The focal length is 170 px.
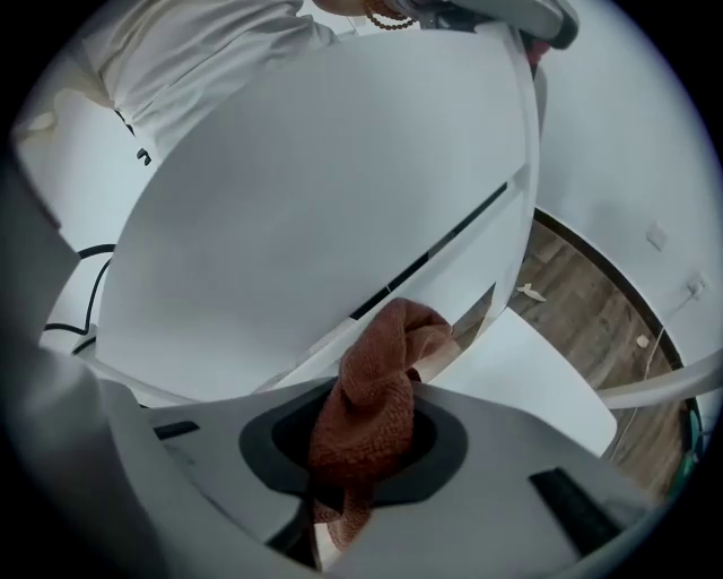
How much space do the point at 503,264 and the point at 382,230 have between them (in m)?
0.173

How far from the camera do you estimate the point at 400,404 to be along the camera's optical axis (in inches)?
2.60

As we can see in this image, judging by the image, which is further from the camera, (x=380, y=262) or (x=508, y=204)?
(x=508, y=204)

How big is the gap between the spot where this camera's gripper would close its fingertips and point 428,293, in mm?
75

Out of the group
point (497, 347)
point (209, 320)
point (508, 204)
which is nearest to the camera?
point (209, 320)

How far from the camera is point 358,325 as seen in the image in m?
0.106

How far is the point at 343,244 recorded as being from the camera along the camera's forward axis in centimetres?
7.4

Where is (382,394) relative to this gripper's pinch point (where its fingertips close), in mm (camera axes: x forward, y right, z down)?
(-33, 18, -1)

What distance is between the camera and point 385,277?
3.71 inches

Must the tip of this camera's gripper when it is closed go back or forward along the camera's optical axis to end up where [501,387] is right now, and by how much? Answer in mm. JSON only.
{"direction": "forward", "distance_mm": 127}

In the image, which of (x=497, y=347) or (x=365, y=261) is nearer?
(x=365, y=261)

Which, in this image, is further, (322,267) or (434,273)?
(434,273)

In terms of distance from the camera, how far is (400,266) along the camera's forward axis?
0.093 meters

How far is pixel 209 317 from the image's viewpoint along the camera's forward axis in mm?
65

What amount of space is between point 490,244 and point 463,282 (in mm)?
42

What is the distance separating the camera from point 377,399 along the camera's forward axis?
73mm

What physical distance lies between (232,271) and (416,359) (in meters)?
0.115

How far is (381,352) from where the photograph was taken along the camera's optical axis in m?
0.094

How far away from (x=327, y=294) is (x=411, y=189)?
0.215ft

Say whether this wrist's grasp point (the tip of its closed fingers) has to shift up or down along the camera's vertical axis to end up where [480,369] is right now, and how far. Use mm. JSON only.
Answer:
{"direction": "down", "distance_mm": 107}

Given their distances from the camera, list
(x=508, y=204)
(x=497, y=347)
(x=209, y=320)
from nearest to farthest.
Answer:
1. (x=209, y=320)
2. (x=508, y=204)
3. (x=497, y=347)

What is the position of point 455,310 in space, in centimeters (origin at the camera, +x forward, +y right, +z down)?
(15.4, 9.5, 2.4)

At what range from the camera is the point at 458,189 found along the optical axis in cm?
8.0

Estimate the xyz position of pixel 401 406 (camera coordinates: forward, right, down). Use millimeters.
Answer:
(65, 19, 53)

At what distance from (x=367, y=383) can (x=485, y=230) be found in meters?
0.136

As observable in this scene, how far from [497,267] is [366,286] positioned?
0.161 m

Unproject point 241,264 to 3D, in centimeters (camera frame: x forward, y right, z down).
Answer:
(6.0, -4.8, -0.9)
